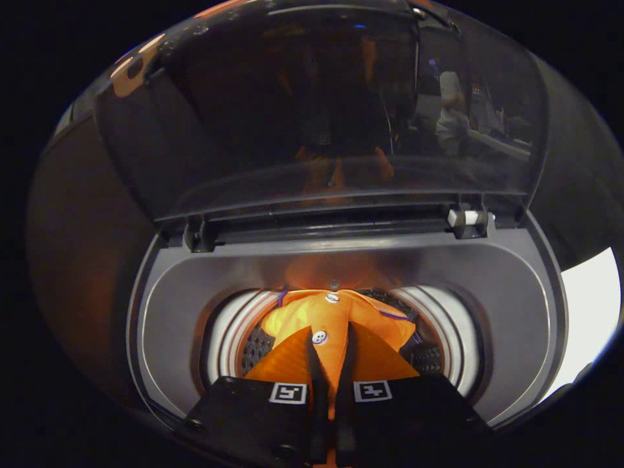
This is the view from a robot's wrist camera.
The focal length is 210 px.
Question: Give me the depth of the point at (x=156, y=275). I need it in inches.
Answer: 6.3 inches, roughly.

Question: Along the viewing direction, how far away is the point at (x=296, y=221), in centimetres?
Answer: It's roughly 17.0 centimetres from the lens.

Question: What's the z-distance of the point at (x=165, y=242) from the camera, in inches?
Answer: The depth is 7.5 inches.

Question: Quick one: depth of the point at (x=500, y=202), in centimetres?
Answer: The camera is 12.1 centimetres from the point at (x=500, y=202).

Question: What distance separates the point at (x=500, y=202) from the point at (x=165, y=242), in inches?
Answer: 13.1 inches or so.

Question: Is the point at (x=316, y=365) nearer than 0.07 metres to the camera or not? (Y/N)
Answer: N

